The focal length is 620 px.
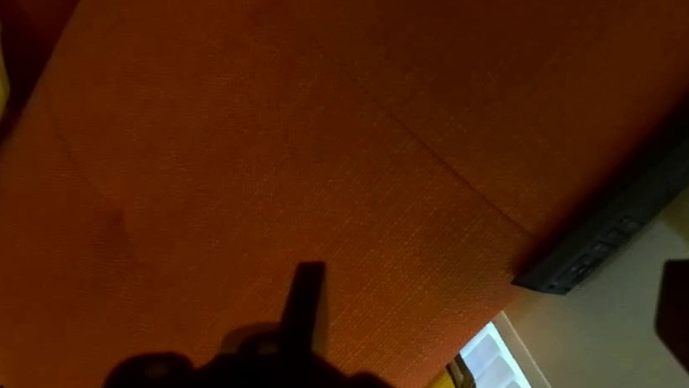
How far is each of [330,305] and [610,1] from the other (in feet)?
0.685

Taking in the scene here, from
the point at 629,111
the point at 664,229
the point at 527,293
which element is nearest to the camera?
the point at 629,111

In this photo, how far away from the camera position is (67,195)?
468 millimetres

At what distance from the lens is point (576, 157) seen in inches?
11.94

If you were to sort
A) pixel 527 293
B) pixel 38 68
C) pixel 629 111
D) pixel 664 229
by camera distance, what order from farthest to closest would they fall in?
pixel 38 68 > pixel 527 293 > pixel 664 229 > pixel 629 111

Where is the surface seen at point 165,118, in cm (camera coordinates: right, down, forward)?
(-11.6, -4.9, 41.0)

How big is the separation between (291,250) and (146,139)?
0.141 m

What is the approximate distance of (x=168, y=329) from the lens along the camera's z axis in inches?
15.18

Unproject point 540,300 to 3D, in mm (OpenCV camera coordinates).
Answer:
(124, 67, 383)

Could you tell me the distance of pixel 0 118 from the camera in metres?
0.585

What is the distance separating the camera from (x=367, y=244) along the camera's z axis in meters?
0.331

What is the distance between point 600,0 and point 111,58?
34.1 cm

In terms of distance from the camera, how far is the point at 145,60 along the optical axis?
1.428 feet

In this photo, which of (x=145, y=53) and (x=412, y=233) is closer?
(x=412, y=233)

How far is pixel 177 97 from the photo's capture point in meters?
0.406

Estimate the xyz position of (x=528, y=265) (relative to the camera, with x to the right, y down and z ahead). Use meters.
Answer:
(0.099, 0.039, 0.327)

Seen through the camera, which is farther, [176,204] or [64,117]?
[64,117]

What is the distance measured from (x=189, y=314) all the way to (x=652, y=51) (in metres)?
0.291

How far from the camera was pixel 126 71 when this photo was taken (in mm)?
447

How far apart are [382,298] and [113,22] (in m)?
0.299

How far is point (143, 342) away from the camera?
0.395 metres

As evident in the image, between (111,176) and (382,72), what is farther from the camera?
(111,176)

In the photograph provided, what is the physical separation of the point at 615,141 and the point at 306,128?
0.526 ft
